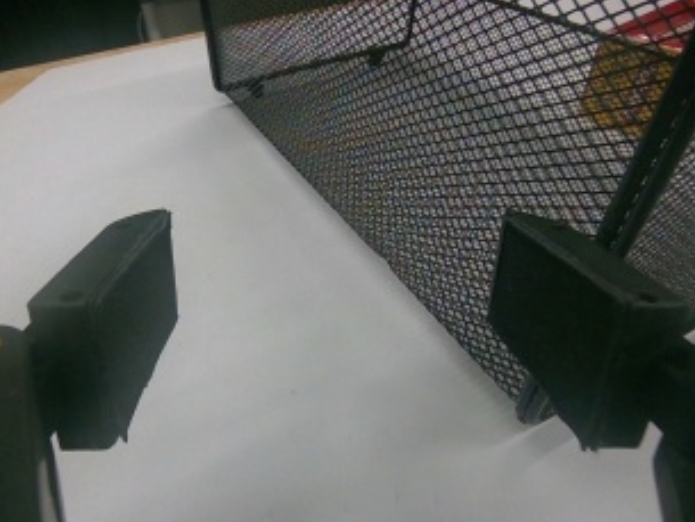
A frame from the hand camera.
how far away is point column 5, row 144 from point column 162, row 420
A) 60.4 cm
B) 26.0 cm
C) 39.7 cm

B

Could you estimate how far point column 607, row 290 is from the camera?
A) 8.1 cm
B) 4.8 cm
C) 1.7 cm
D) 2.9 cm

A

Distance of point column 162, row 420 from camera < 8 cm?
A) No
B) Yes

A

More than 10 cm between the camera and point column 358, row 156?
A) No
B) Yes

B

